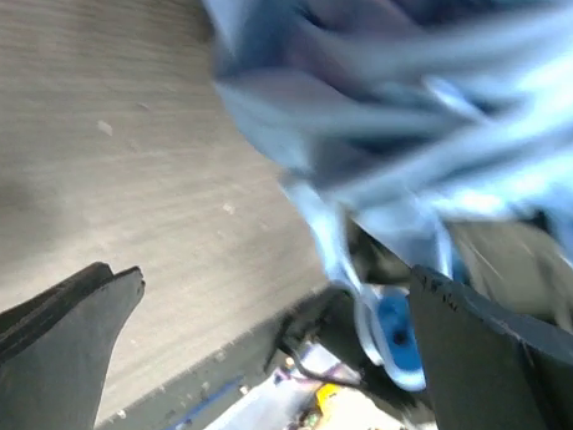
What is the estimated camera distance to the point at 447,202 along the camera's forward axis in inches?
5.07

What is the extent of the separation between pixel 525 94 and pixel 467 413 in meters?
0.068

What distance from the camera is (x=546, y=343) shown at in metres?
0.086

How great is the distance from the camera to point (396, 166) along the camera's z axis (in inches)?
4.68

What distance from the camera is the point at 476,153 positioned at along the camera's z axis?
111 millimetres

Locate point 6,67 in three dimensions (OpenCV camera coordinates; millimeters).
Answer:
(-64, -33, 109)

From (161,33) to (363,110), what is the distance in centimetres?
6.6

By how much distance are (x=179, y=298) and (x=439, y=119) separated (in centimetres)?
17.4

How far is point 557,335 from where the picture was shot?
91mm

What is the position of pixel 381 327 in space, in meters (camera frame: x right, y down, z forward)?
(0.058, 0.069, 0.300)

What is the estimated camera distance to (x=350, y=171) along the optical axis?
130mm

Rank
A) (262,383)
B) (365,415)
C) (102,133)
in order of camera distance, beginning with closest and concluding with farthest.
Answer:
1. (102,133)
2. (262,383)
3. (365,415)

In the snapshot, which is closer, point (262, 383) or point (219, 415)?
point (219, 415)

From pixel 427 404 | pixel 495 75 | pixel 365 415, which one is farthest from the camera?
pixel 365 415

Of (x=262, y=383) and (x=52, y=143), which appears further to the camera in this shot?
(x=262, y=383)

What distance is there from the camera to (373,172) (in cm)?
12.4

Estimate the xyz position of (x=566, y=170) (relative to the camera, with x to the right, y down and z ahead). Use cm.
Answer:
(6.3, -1.0, 11.1)

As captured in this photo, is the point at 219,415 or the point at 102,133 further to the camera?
the point at 219,415

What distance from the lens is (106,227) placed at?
16.8 centimetres

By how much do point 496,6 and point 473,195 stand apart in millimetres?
49

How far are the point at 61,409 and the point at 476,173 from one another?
0.356 feet

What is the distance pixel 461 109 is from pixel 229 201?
143 millimetres

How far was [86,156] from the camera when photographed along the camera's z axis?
0.467 feet
